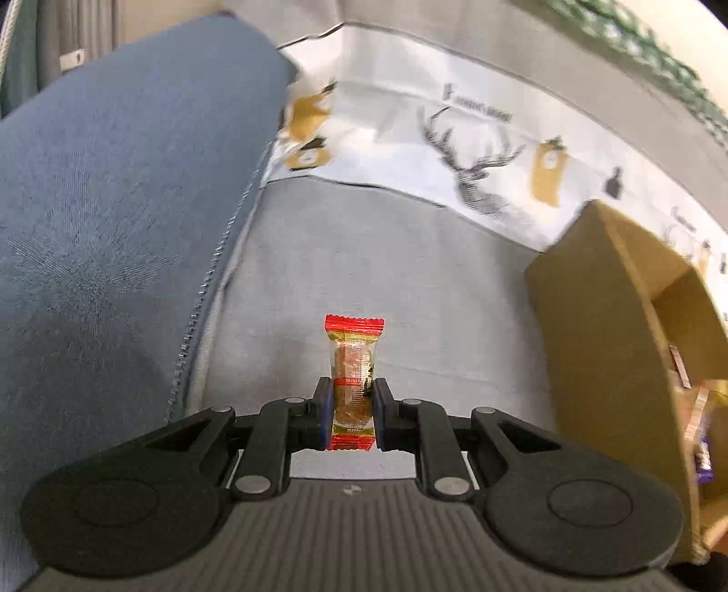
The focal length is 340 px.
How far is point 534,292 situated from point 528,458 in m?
0.33

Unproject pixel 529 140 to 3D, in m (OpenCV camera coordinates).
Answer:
(0.291, -0.272, 0.460)

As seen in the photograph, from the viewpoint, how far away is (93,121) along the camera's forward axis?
11.6cm

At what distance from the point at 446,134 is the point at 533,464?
505 millimetres

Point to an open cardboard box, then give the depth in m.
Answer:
(610, 318), 0.227 m

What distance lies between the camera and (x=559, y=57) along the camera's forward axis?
1.182ft

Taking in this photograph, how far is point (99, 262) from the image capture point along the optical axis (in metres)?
0.11

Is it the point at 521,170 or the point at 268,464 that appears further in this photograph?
the point at 521,170

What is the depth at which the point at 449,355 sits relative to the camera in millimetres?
284

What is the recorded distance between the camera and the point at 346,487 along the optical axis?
6.1 centimetres

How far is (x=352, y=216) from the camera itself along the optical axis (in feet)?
1.14

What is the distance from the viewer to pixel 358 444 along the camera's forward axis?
14.6 centimetres

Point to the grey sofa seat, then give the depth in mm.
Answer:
(387, 254), 327 mm

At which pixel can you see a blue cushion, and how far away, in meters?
(113, 205), 0.118 meters

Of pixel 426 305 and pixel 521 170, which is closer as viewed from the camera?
pixel 426 305

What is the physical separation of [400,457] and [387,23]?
20.24 inches

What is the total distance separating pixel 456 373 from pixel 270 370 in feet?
0.50

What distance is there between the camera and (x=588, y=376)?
23.8 cm

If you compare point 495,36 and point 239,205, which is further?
point 495,36

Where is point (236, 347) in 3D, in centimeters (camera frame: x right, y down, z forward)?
(-9.0, 3.3, 24.6)
